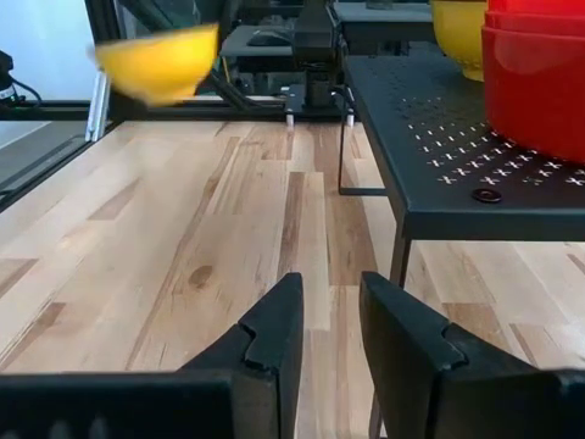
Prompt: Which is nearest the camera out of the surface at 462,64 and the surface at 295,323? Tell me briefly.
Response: The surface at 295,323, it seems.

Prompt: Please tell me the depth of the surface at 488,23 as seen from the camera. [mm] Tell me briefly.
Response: About 176 mm from the camera.

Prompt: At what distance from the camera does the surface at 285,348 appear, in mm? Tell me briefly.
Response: Its depth is about 66 mm.

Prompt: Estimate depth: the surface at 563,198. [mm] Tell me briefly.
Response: That's 133 mm.

